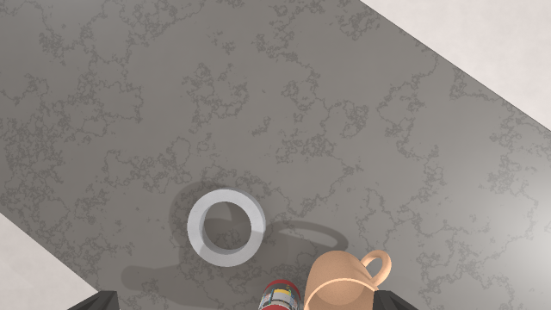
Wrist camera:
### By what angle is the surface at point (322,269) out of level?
88 deg

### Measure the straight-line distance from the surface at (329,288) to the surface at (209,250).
18.1 centimetres

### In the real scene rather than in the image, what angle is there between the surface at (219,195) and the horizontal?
0 deg

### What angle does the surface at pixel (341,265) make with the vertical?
2 deg

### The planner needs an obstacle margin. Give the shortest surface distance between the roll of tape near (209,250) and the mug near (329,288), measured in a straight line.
7.8 centimetres

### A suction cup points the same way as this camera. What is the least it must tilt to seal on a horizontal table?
6 deg

